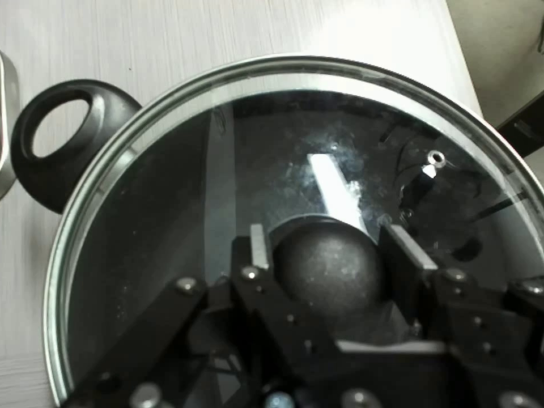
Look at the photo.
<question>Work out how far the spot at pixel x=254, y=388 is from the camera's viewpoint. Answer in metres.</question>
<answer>0.112 metres.</answer>
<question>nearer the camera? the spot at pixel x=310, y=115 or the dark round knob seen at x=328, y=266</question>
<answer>The dark round knob seen at x=328, y=266.</answer>
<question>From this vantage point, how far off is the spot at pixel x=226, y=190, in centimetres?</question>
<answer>22.2 centimetres.</answer>
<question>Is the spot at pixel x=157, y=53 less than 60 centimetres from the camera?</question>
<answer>Yes.</answer>
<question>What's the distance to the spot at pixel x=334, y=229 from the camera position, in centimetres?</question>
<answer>16.9 centimetres.</answer>
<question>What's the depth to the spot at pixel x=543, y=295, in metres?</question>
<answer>0.120 metres.</answer>
